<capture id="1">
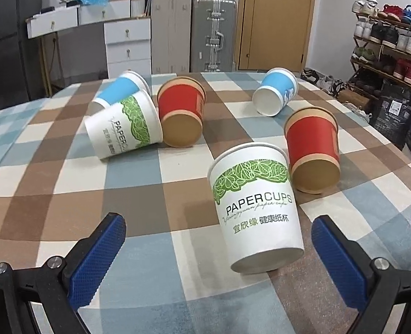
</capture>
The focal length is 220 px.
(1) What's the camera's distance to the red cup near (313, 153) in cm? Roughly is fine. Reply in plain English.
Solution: About 20 centimetres.
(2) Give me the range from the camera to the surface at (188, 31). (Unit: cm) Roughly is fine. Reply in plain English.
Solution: The camera is 144 centimetres from the surface at (188, 31).
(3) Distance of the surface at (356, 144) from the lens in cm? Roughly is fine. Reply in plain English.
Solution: Close to 32 centimetres.
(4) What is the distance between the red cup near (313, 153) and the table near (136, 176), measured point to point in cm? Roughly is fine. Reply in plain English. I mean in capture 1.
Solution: It's about 19 centimetres.
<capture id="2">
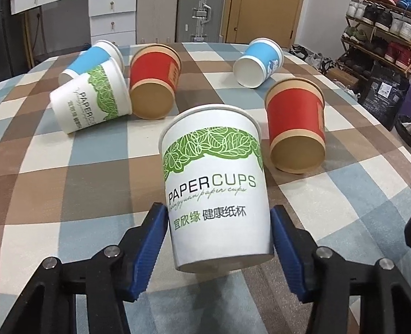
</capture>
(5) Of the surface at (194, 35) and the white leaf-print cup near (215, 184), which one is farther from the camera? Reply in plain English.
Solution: The surface at (194, 35), by depth.
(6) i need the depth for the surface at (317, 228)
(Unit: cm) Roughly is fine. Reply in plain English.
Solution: 17 centimetres or so.
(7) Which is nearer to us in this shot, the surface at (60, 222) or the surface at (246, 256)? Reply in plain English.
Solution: Looks like the surface at (246, 256).
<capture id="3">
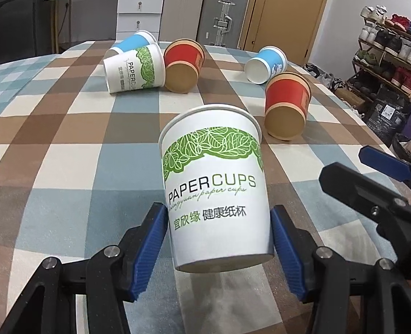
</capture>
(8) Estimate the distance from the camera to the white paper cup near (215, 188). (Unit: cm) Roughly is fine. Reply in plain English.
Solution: Somewhere near 11 centimetres.
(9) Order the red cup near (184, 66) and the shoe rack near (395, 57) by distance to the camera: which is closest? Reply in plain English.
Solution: The red cup sits closer.
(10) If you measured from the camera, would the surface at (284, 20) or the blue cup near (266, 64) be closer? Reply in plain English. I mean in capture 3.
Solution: Pretty sure it's the blue cup near (266, 64).
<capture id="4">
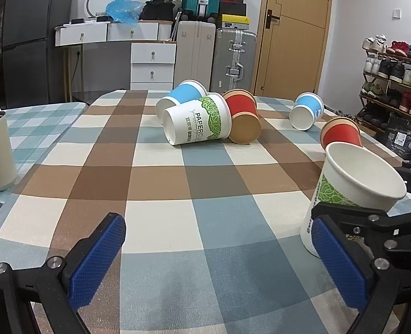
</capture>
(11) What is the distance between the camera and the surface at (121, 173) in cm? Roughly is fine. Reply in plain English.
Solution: Looks like 25 centimetres.
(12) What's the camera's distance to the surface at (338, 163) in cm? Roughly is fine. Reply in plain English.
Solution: It's roughly 17 centimetres from the lens.
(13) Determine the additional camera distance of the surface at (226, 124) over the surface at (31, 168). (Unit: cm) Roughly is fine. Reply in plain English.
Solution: Approximately 9 centimetres.
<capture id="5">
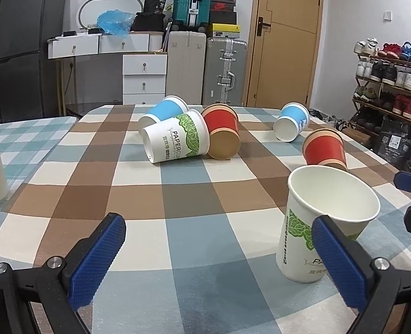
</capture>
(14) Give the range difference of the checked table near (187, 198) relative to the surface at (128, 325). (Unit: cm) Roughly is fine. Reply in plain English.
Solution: Approximately 14 centimetres.
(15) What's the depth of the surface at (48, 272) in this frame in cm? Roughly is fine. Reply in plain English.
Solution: I'd say 6 centimetres.
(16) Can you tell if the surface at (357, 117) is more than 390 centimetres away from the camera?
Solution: nope
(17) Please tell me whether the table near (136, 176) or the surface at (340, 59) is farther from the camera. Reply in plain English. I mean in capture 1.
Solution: The surface at (340, 59) is further.
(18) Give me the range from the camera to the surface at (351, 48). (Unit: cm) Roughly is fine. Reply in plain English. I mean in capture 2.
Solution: Looks like 143 centimetres.
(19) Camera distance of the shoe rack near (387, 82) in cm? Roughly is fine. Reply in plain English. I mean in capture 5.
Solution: Close to 118 centimetres.
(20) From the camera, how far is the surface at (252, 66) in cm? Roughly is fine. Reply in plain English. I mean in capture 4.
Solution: That's 169 centimetres.
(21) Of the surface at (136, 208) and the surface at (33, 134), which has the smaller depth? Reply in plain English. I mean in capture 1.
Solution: I'd say the surface at (136, 208).
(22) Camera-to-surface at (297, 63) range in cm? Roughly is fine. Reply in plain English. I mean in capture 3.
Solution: 236 centimetres.
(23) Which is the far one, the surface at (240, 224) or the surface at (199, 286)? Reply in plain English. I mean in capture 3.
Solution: My answer is the surface at (199, 286).
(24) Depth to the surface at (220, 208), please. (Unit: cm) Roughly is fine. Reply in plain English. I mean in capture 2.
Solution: It's about 10 centimetres away.
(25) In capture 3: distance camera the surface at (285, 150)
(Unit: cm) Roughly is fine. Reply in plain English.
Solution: 27 centimetres, roughly.
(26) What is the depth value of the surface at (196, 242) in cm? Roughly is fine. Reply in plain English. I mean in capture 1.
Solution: 18 centimetres, roughly.
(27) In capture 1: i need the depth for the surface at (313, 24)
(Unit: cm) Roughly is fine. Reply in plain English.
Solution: Approximately 199 centimetres.
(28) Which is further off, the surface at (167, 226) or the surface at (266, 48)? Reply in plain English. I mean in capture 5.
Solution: The surface at (266, 48) is further away.
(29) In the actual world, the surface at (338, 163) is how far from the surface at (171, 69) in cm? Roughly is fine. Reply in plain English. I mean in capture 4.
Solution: approx 168 centimetres
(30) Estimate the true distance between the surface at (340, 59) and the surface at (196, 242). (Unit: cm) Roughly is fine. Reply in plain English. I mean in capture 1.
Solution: I'd say 243 centimetres.
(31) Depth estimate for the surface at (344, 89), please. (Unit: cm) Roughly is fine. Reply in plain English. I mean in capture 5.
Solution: Maybe 195 centimetres.
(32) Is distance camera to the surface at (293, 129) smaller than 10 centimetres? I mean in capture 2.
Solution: nope
